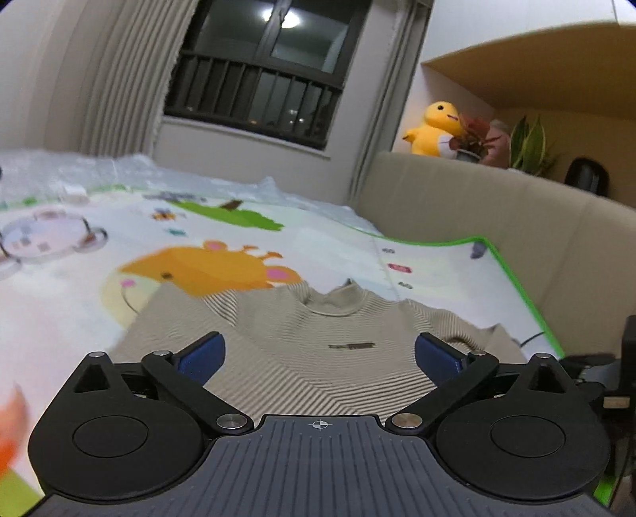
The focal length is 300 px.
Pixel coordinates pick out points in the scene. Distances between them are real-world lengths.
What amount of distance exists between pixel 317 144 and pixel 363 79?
641 mm

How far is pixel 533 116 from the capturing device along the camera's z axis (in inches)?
42.71

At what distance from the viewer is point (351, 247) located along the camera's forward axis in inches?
27.62

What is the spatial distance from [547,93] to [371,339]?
1376 mm

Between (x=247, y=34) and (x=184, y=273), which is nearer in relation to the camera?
(x=184, y=273)

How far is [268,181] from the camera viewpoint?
120.3 centimetres

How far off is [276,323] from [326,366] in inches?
2.73

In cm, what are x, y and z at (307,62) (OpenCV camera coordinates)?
(-10.5, -155.0, 190.8)

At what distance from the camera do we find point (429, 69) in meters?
1.244

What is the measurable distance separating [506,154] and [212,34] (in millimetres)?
2186

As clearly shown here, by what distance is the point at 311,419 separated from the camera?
0.202 ft

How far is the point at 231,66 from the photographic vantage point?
1.821 m

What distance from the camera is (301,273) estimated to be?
0.469 m

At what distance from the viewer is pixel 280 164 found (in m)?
2.079

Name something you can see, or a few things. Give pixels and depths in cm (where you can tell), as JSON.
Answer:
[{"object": "dark window", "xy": [258, 75]}, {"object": "beige sofa", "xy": [469, 206], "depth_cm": 71.8}, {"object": "pale pleated curtain", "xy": [103, 75], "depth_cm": 138.0}, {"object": "play mat", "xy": [191, 254], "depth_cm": 40.1}, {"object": "yellow plush toy", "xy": [435, 129], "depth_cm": 118.6}, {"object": "ceiling light", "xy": [290, 20], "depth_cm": 173.3}]

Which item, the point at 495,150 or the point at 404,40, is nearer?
the point at 495,150

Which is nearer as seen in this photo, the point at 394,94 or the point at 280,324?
the point at 280,324

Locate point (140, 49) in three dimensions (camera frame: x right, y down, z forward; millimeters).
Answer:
(-1283, -1524, 1393)
